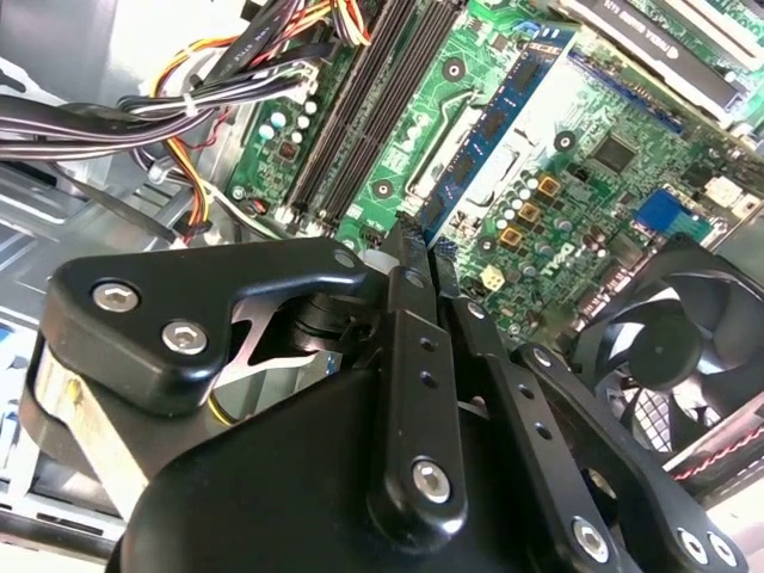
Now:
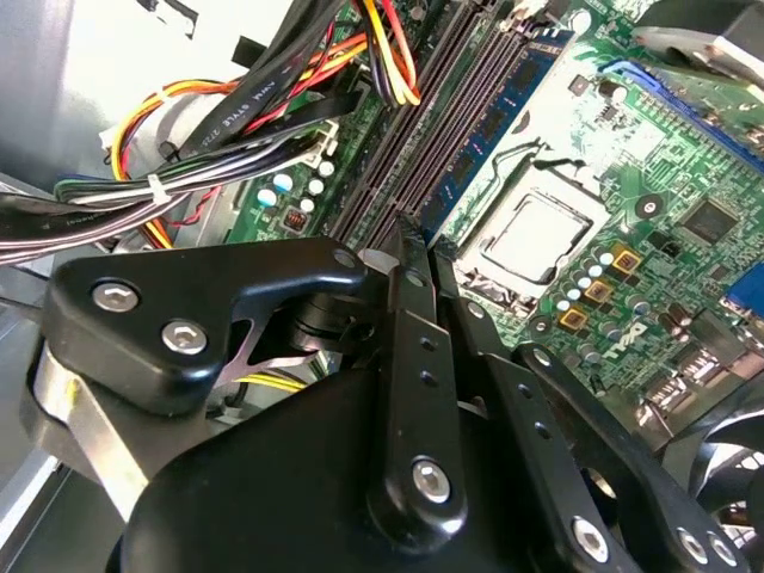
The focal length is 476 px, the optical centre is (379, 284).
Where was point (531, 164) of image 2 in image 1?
[468, 105]
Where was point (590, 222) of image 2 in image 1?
[517, 153]
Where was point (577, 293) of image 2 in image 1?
[511, 213]
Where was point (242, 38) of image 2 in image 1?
[248, 2]
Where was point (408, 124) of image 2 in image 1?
[372, 73]
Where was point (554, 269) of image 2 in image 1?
[492, 193]
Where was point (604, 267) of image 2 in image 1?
[532, 191]
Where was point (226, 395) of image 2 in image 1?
hidden
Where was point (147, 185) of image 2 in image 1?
[182, 100]
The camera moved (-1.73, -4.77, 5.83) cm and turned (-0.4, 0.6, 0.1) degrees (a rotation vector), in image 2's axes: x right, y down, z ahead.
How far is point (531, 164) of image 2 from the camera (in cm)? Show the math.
Match in image 1: (468, 105)
Lens distortion: small
Without the rotation = (468, 105) rotated by (0.4, -0.6, -0.1) degrees = (463, 101)
Parallax in x = 463 - 531 = -68 px
Pixels from centre = 463 - 379 = 84 px
Depth = (focal length × move right - pixels from centre × move ahead) / parallax = (476 × (-1.73) - 84 × 5.83) / (-68) = (-823.48 - 489.72) / (-68) = -1313.2 / (-68) = 19.3 cm
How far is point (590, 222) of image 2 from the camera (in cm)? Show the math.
Match in image 1: (517, 153)
Lens distortion: small
Without the rotation = (517, 153) rotated by (0.4, -0.6, -0.1) degrees = (512, 150)
Parallax in x = 512 - 590 = -78 px
Pixels from centre = 512 - 379 = 133 px
Depth = (focal length × move right - pixels from centre × move ahead) / parallax = (476 × (-1.73) - 133 × 5.83) / (-78) = (-823.48 - 775.39) / (-78) = -1598.87 / (-78) = 20.5 cm
